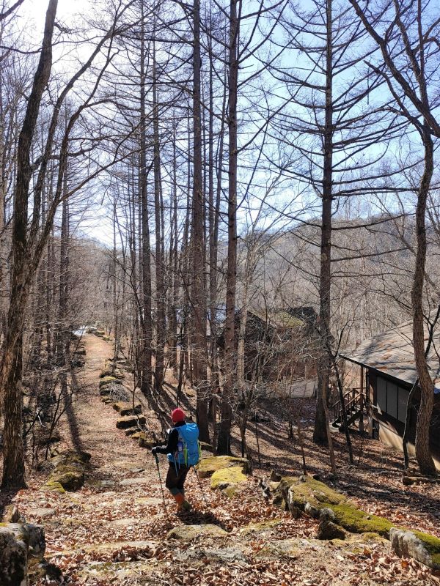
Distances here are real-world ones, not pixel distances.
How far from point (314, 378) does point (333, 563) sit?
75.0 feet

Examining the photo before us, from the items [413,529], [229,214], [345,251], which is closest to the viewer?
[413,529]

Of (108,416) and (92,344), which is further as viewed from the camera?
(92,344)

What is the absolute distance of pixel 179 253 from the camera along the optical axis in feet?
70.0

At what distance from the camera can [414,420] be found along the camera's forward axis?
15.2 m

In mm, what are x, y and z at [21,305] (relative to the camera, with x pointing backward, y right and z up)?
(-7660, -3559, -217)

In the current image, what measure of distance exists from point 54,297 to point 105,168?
15.6 m

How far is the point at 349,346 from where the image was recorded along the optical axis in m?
29.7

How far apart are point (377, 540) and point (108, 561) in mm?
3139

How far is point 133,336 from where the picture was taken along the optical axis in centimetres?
2320

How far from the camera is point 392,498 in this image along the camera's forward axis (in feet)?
29.2

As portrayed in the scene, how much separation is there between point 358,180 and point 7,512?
13010 millimetres

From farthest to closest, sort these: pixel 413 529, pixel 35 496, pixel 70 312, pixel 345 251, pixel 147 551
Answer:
pixel 345 251 > pixel 70 312 > pixel 35 496 > pixel 413 529 > pixel 147 551

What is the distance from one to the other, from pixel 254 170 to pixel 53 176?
8428mm

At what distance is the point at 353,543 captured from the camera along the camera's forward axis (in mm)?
5043

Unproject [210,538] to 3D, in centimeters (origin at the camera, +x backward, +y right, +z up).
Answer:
(-532, -12, -306)

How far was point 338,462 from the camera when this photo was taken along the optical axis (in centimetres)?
1396

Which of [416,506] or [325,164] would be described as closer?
[416,506]

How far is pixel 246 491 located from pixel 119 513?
2.23 meters

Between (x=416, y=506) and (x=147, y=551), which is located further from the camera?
(x=416, y=506)

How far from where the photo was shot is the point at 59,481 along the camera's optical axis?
8.93 m

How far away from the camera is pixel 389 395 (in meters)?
17.3

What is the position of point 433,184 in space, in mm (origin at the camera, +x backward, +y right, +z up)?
(-12172, 6094, 3083)
